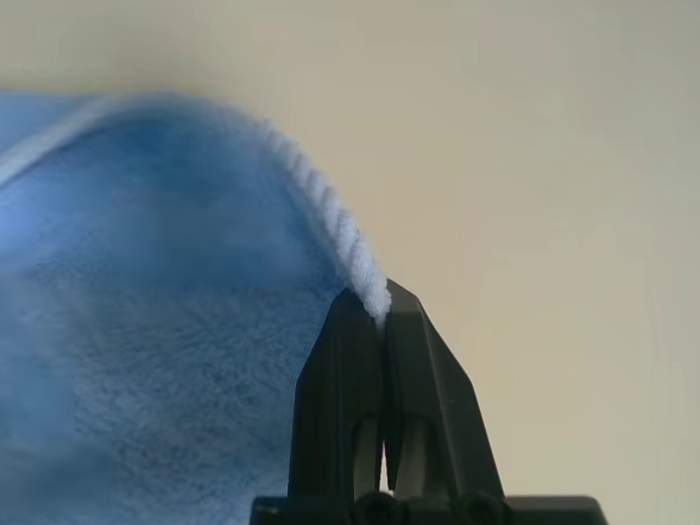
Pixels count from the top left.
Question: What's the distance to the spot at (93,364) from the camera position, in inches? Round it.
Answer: 7in or so.

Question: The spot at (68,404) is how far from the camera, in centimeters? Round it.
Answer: Its depth is about 16cm.

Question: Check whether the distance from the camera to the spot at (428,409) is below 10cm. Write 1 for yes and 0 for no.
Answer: 1

